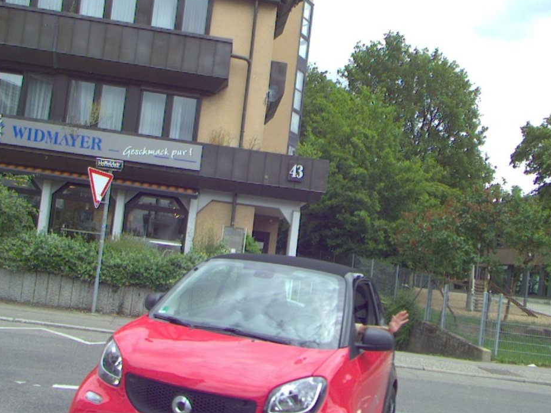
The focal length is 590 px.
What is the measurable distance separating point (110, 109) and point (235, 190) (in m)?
4.30

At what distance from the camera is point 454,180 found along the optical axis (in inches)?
1487

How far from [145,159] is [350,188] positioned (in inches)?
506

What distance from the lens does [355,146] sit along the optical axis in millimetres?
28773

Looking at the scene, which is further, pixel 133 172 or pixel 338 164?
pixel 338 164

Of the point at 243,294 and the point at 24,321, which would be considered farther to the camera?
the point at 24,321

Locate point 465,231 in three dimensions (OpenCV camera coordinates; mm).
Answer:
(5309, 670, 16446)

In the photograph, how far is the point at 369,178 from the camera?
25.4 m

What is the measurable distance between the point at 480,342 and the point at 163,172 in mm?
9539

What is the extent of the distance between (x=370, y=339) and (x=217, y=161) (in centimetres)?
1232

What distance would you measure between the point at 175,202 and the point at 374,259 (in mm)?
9646

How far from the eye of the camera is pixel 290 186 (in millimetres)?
16302

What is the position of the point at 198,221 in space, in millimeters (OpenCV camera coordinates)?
(-2196, 420, 16622)

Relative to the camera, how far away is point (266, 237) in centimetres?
2172

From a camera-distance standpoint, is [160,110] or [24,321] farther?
[160,110]

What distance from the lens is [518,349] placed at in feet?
49.7

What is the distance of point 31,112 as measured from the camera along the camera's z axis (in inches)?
659

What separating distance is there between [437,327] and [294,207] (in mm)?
5069

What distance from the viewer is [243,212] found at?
661 inches

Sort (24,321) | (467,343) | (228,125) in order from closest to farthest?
(24,321) < (467,343) < (228,125)

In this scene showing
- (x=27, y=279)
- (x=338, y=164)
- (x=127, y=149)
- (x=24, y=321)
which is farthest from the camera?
(x=338, y=164)

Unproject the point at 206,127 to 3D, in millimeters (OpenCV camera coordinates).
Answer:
(-1974, -2142, 16875)

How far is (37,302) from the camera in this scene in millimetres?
12121
